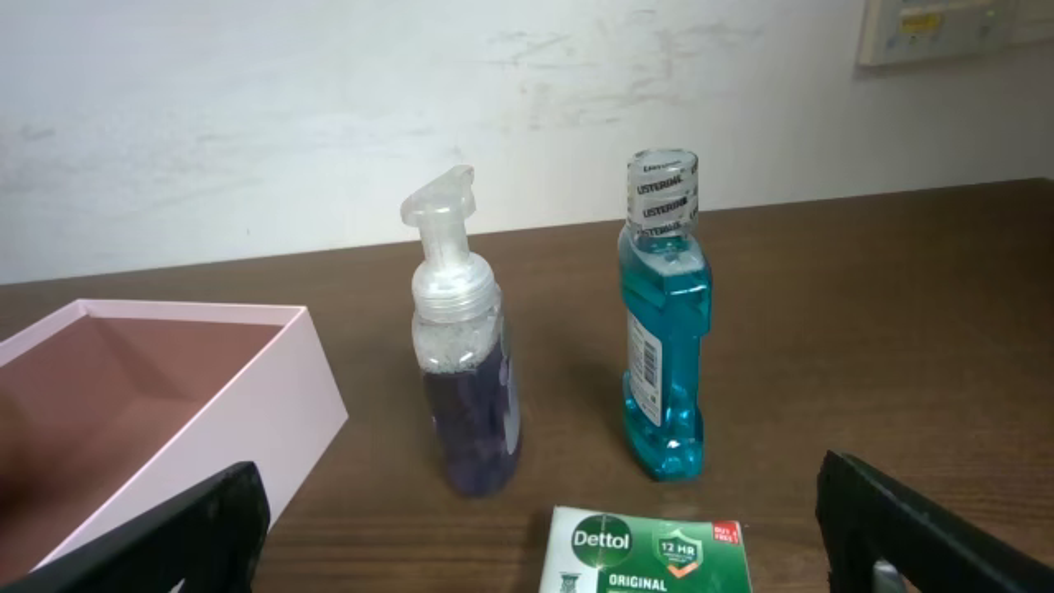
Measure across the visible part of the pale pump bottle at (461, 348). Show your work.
Physical size ≈ 17.6 cm
Opposite edges: (435, 179), (485, 495)
Size in pixels = √((485 - 435)² + (495 - 179)²) = 320 px
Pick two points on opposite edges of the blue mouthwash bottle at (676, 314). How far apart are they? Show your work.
Physical size ≈ 3.9 cm
Opposite edges: (629, 316), (711, 313)
Size in pixels = √((711 - 629)² + (316 - 313)²) = 82 px
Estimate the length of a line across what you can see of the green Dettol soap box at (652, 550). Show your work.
Physical size ≈ 8.5 cm
Opposite edges: (547, 550), (743, 550)
Size in pixels = 743 - 547 = 196 px
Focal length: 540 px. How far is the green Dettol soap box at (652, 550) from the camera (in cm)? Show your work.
Depth = focal length · physical size / size in pixels = 540 · 8.5 / 196 = 23.4 cm
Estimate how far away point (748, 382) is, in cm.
35.9
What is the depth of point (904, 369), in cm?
35.2
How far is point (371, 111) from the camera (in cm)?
56.5
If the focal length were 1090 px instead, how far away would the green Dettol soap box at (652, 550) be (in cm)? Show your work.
Depth = focal length · physical size / size in pixels = 1090 · 8.5 / 196 = 47.3 cm
